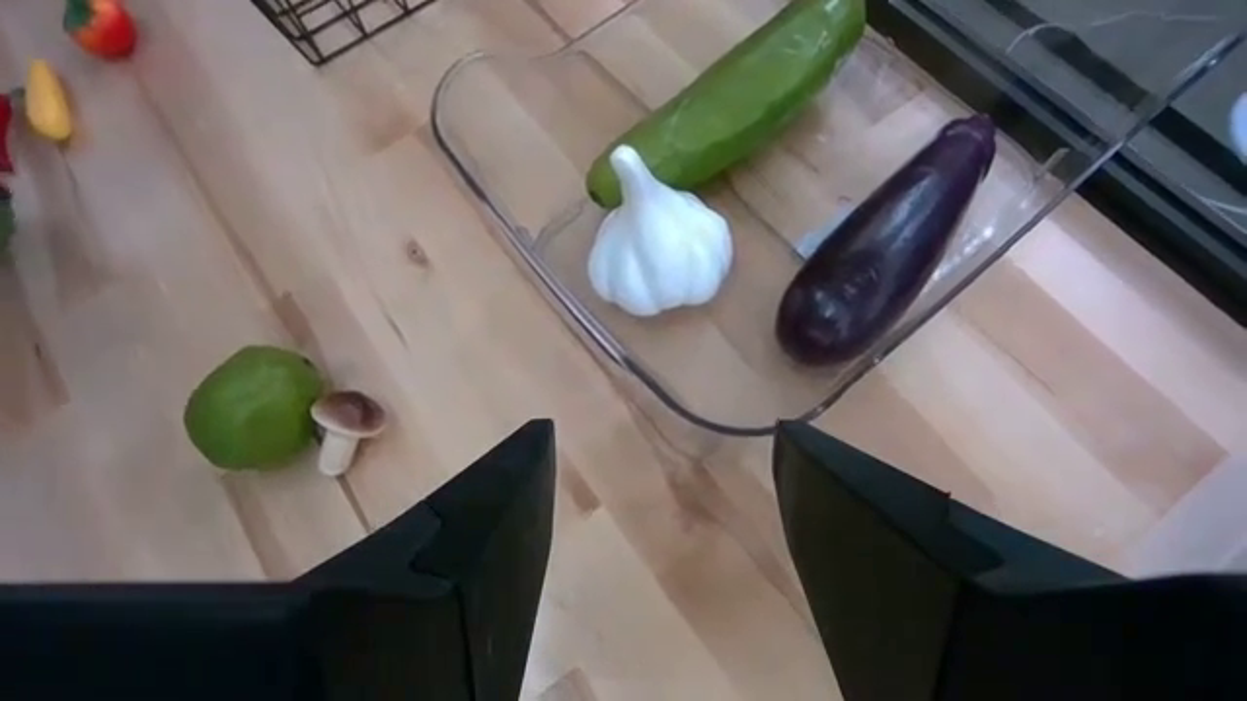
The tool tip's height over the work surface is 16 centimetres.
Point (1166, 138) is 2 centimetres above the work surface.
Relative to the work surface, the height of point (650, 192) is 6 centimetres.
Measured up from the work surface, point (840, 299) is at 4 centimetres.
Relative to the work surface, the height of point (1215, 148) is 2 centimetres.
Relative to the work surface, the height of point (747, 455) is 0 centimetres.
